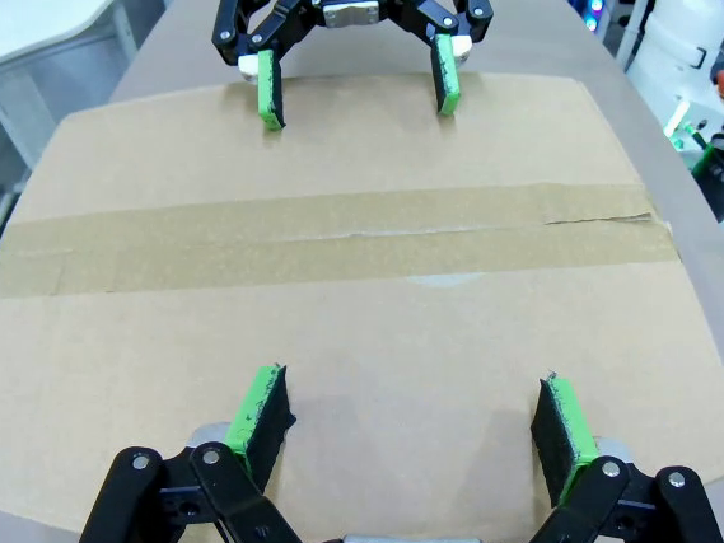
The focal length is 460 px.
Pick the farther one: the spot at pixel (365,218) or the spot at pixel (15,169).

spot at pixel (15,169)

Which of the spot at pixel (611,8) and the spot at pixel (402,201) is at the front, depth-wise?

spot at pixel (402,201)

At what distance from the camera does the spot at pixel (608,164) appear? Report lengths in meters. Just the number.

0.211

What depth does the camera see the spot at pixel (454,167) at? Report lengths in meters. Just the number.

0.214

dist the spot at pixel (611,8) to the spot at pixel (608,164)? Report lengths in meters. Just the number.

1.957

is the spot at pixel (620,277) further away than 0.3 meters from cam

No

